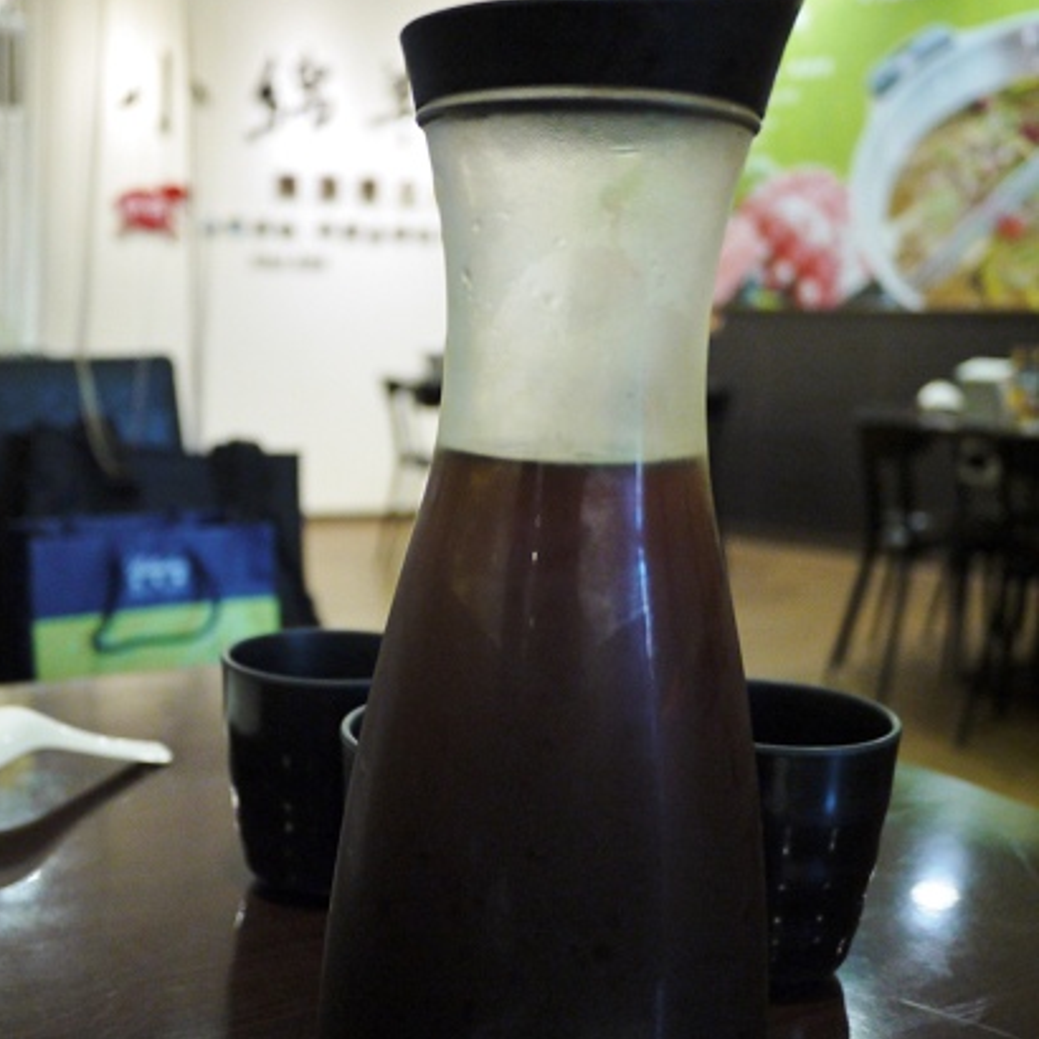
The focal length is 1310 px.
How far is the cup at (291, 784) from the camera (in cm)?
46.1
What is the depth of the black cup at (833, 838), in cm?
40.9
